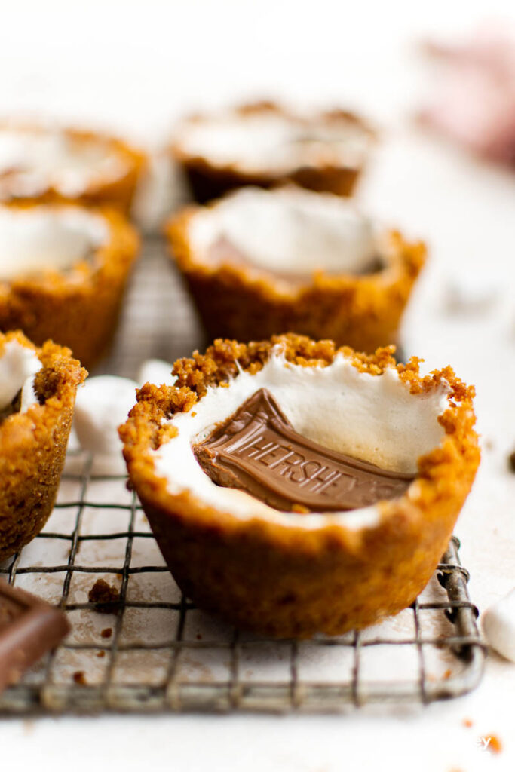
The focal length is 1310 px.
Hey, how wide's the s'mores cookie cup at 302,479? Tell me briefly. 4.7 cm or so.
Which has the larger depth value, the hershey's chocolate piece at 290,464 or the mini marshmallow at 103,415? Answer in a sentence. The mini marshmallow is the more distant one.
Sanity check: how long is the toasted marshmallow at 317,418 really? Tell me briefly. Looks like 4.4 cm.
